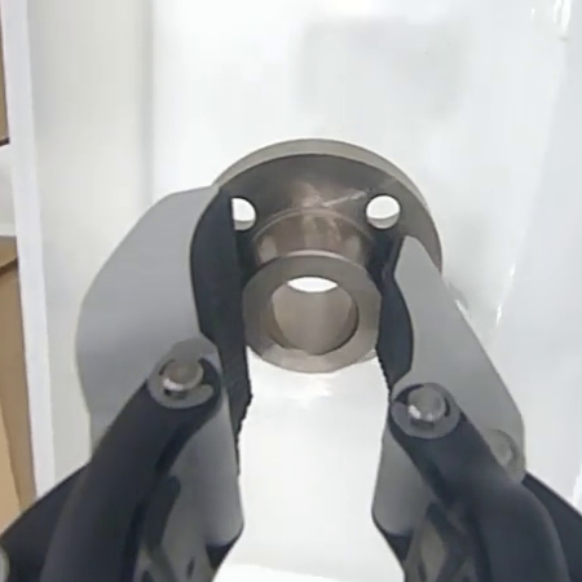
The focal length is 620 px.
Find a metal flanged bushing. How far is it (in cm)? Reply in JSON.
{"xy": [321, 212], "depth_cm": 12.3}
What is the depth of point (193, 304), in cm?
10.2
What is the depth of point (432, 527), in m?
0.08
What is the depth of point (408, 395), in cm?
9.1
